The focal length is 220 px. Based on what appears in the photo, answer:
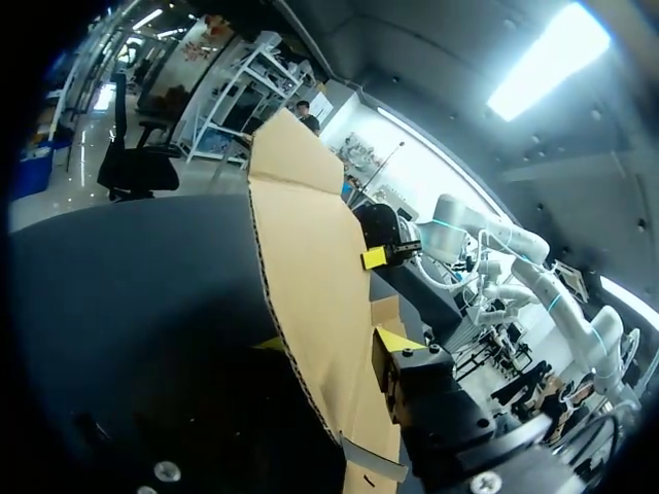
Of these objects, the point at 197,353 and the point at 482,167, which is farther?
the point at 482,167

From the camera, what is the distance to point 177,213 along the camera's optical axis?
1.082ft

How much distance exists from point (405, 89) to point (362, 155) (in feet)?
6.22

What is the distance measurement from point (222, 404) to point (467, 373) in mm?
2304

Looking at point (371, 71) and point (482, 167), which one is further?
point (482, 167)

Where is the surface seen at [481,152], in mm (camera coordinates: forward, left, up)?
(3534, -3062, 2191)

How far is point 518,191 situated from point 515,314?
3.92m

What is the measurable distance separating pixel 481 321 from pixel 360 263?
1.86m

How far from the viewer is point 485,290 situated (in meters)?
1.21

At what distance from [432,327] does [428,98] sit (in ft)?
13.88

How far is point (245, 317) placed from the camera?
0.28 metres

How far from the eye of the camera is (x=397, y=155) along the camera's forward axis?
4.36 m

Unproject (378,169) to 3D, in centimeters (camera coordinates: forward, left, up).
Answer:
(448.0, -87.5, 188.9)

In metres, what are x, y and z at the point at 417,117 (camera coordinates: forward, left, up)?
(3.675, -1.653, 2.879)

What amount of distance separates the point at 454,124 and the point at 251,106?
3890 mm

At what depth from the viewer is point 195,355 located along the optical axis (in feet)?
0.59

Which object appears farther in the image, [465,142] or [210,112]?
[465,142]

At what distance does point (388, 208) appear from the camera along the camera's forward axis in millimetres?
371

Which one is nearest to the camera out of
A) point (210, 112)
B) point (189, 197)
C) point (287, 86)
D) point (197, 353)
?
point (197, 353)

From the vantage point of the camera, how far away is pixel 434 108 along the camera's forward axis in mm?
3487

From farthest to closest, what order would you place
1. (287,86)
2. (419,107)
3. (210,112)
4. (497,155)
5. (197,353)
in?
(419,107)
(497,155)
(287,86)
(210,112)
(197,353)

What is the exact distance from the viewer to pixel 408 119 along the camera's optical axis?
373.9 centimetres

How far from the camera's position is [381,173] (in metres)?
4.51
